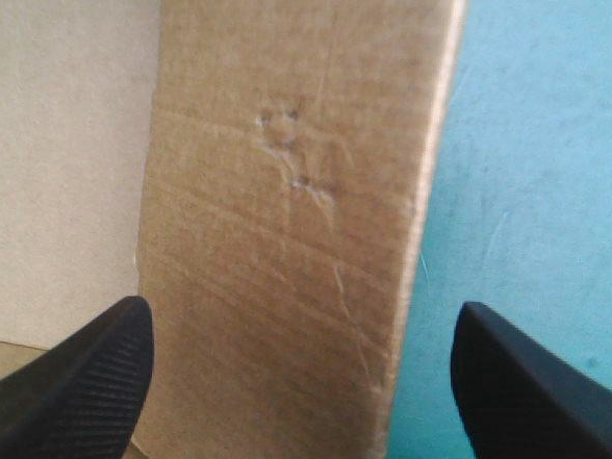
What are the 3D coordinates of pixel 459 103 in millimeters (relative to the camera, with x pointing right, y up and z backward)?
(58, 47, -193)

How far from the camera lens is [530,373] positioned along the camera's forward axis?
0.09m

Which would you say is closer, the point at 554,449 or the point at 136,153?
the point at 554,449

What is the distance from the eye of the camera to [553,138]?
0.19 metres

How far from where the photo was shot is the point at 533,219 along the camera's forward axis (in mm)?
200

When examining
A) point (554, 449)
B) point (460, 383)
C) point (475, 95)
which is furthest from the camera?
point (475, 95)

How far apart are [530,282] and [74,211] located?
18.5 cm

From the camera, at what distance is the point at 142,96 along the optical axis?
20.0cm

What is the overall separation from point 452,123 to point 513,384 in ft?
0.40

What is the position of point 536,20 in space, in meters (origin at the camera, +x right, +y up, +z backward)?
(0.083, 0.075, -0.184)

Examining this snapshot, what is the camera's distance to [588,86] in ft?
0.62

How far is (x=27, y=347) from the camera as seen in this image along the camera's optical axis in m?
0.23

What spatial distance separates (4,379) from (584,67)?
199 mm

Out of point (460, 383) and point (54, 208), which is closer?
point (460, 383)

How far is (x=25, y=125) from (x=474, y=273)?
18.9 centimetres

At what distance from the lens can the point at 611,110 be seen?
0.19 meters

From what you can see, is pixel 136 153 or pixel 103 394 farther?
pixel 136 153

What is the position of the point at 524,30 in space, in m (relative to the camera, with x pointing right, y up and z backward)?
(0.079, 0.072, -0.185)

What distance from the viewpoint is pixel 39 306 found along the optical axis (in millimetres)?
222

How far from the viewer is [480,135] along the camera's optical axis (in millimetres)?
195

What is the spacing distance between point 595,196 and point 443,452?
0.12 meters

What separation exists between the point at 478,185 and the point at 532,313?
56 millimetres

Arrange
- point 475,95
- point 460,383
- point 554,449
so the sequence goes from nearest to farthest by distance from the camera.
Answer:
1. point 554,449
2. point 460,383
3. point 475,95
